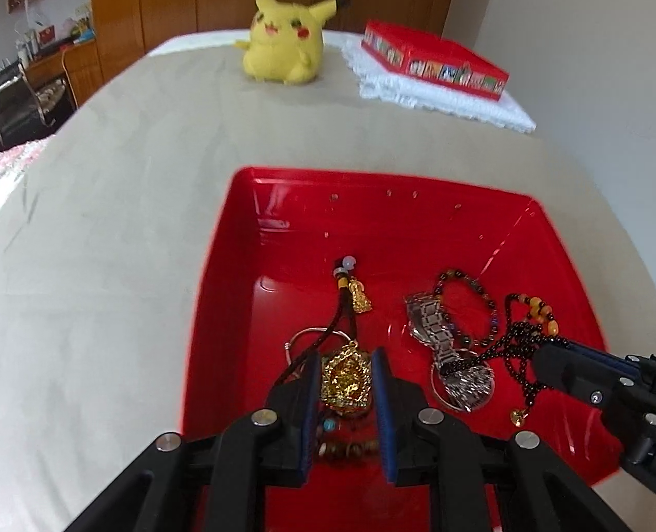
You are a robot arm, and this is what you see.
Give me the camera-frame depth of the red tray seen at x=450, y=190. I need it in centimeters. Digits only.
23.1
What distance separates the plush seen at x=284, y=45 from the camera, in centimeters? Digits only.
38.6
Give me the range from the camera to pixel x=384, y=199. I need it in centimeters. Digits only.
24.0
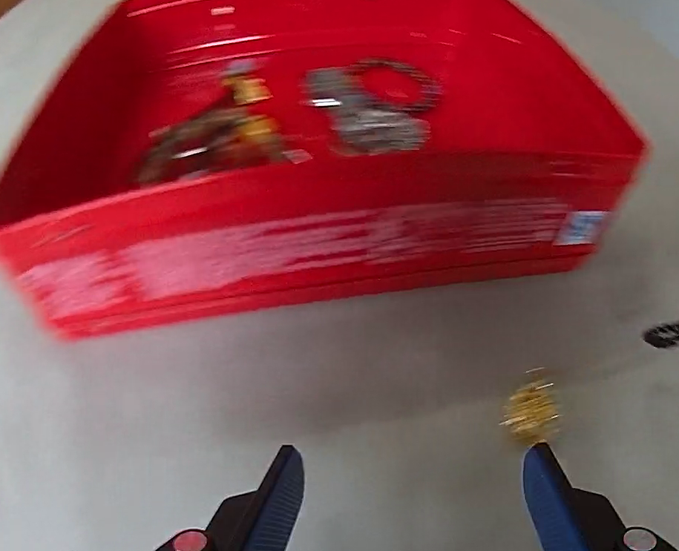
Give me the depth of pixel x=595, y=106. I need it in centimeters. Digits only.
16.9
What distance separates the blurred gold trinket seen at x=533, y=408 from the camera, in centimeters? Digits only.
14.4
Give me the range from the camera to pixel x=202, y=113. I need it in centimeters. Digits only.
23.9
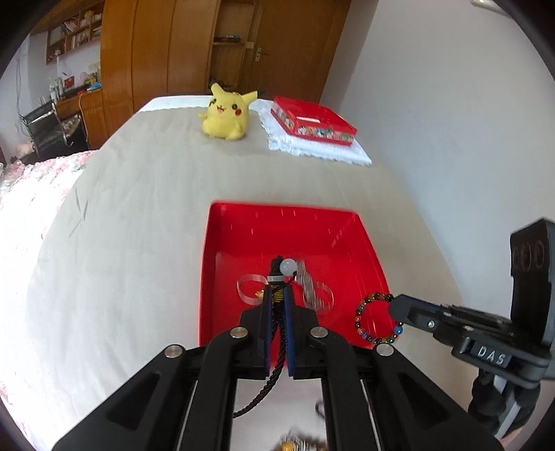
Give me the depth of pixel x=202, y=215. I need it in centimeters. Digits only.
36.9
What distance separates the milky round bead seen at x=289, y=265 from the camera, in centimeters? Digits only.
12.6
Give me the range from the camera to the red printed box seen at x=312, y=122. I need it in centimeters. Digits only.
56.9
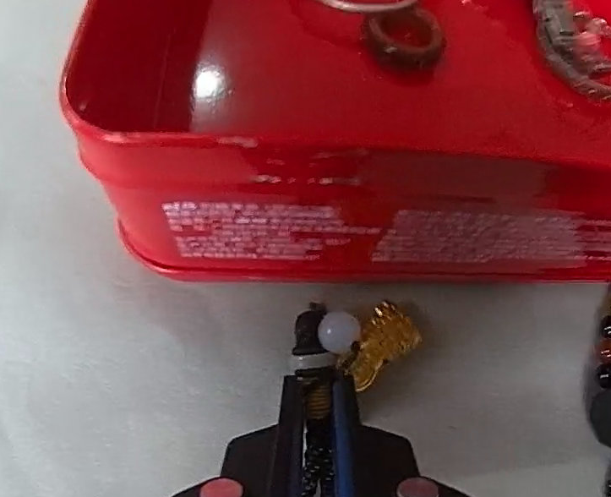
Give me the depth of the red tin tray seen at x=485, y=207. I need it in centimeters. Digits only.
9.4
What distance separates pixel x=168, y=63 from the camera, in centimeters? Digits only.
15.0
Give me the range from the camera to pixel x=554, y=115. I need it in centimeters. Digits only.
17.0
